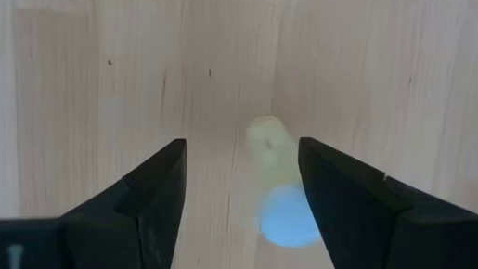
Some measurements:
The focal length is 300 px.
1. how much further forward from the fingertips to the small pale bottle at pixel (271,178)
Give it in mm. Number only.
46
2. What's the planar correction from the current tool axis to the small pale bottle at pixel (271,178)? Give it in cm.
right by 2.0, then down by 4.3
